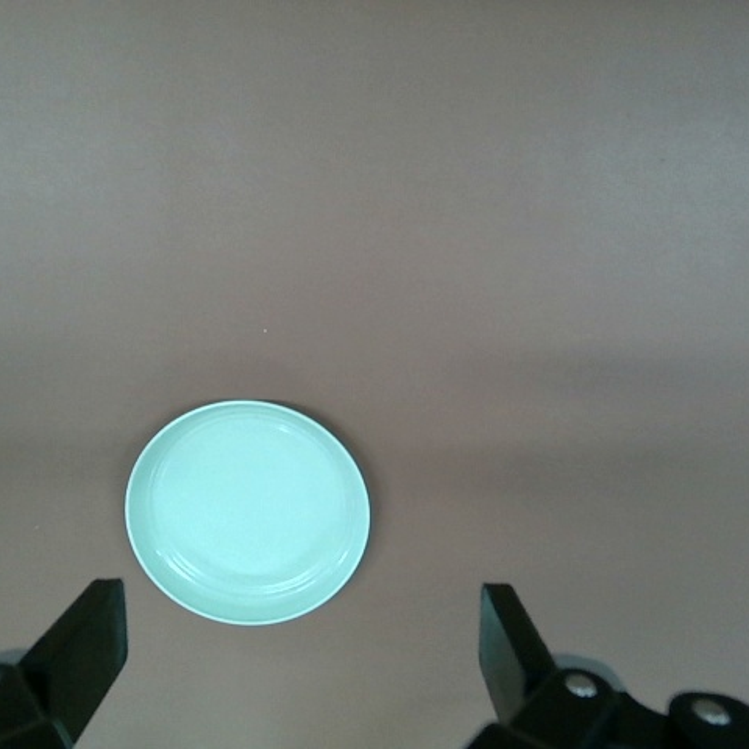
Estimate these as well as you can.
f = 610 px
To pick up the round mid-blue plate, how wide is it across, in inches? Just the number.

7.8

